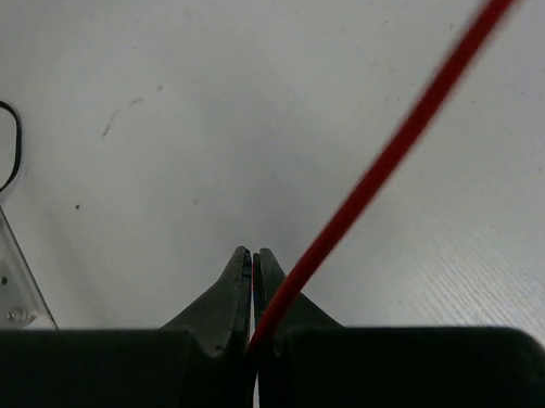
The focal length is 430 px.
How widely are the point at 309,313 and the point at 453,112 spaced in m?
0.214

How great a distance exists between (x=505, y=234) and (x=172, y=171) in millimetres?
218

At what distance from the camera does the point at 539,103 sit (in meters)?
0.248

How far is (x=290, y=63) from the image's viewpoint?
0.955ft

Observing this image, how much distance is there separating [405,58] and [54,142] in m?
0.273

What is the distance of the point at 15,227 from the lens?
1.112ft

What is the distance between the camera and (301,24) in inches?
11.50

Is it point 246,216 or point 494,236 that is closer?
point 494,236

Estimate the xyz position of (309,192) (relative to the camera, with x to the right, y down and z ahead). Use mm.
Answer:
(24, -7, 278)

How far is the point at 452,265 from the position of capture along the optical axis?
0.252 metres

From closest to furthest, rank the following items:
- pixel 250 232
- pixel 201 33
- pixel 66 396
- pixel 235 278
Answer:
pixel 66 396 → pixel 235 278 → pixel 250 232 → pixel 201 33

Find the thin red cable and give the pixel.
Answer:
[404,134]

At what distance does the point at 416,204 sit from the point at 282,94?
0.113 meters

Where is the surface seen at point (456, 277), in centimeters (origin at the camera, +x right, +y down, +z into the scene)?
(10.6, 4.2, 25.1)

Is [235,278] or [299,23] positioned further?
[299,23]

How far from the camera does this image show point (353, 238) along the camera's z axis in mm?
268

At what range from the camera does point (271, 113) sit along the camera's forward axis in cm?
29.1

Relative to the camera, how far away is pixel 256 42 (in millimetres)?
300
